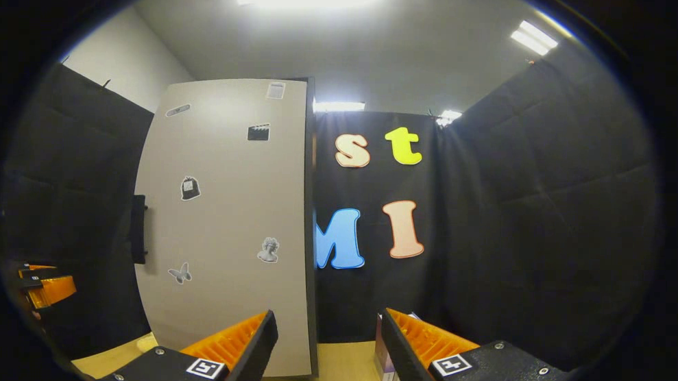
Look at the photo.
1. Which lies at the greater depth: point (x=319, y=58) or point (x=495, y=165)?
Point (x=319, y=58).
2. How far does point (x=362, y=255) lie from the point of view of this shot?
Around 91.9 cm.
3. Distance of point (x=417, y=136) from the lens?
Around 120.2 cm.
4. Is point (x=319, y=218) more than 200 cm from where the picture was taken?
No.
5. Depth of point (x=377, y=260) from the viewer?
Around 91.3 cm.
